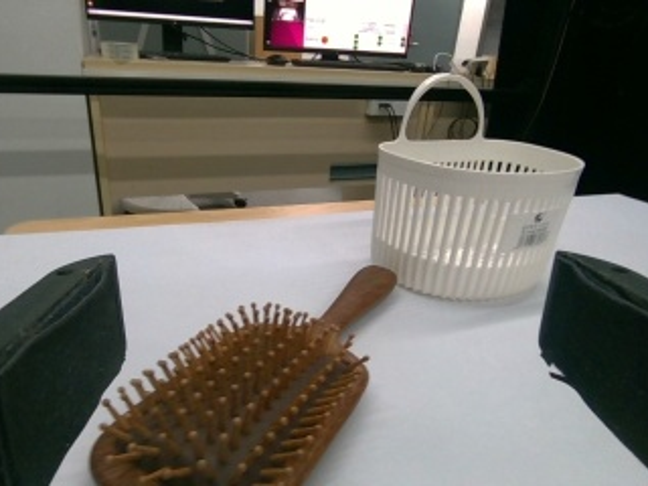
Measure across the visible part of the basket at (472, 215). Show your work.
Actual size ≈ 13.8 cm
Edges: (379, 162), (559, 226)
Size in the image = √((559 - 379)² + (226 - 162)²) = 191 px
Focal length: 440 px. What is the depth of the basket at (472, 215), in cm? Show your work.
Depth = focal length × actual size / size in the image = 440 × 13.8 / 191 = 31.8 cm
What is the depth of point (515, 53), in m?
1.261
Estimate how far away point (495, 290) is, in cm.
32.7
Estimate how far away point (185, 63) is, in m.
1.337
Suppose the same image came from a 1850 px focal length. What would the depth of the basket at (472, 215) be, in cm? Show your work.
Depth = focal length × actual size / size in the image = 1850 × 13.8 / 191 = 133.7 cm
